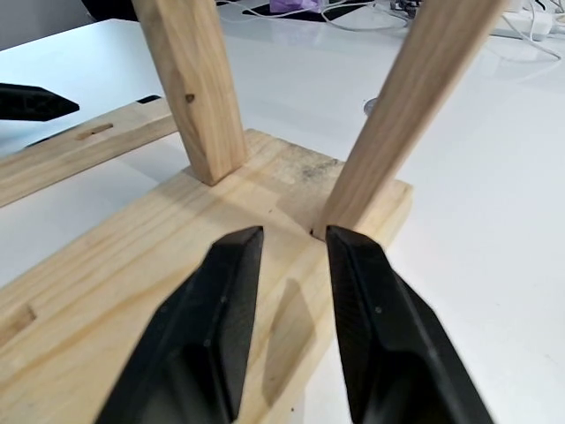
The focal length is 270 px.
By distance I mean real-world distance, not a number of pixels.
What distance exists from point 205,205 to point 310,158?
3.08 inches

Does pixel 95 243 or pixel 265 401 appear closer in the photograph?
pixel 265 401

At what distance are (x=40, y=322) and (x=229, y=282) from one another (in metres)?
0.106

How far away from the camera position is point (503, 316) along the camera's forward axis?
0.419 feet

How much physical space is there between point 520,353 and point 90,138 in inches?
12.70

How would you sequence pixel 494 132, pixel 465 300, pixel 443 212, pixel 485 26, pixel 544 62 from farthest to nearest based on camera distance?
pixel 544 62
pixel 494 132
pixel 443 212
pixel 465 300
pixel 485 26

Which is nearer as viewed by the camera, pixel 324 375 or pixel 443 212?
pixel 324 375

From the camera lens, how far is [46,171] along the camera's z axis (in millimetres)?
207

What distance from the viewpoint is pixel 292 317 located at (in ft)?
0.359

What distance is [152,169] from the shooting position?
0.223m

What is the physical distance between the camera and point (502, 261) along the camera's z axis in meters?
0.148

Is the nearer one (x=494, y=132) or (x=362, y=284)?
(x=362, y=284)

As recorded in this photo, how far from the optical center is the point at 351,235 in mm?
93

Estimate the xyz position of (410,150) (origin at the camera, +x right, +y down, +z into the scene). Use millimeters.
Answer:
(42, -25, 91)

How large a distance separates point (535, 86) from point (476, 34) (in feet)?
1.202

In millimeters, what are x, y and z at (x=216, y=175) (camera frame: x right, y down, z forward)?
(-43, -31, 166)

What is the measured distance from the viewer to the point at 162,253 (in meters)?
0.136

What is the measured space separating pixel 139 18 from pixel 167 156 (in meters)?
0.121

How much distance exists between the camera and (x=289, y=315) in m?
0.110

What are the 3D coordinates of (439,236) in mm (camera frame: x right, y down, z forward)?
(92, 6, 161)

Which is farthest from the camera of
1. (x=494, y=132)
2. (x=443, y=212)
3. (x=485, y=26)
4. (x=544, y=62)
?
(x=544, y=62)

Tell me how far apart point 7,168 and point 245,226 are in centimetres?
20.6

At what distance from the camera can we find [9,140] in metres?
0.267
